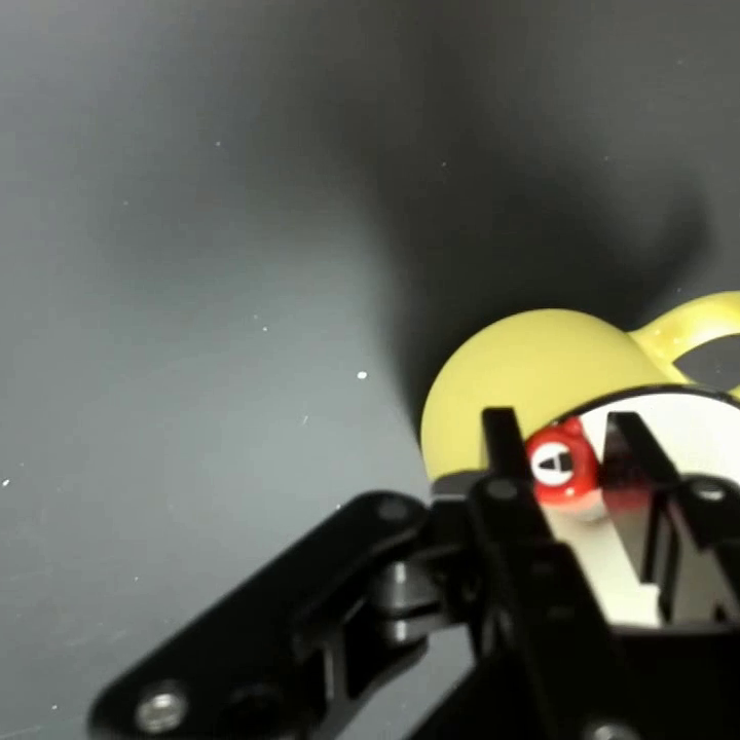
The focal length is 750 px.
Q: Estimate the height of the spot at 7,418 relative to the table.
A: It's 0 centimeters up.
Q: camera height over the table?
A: The camera is at 24 centimeters.
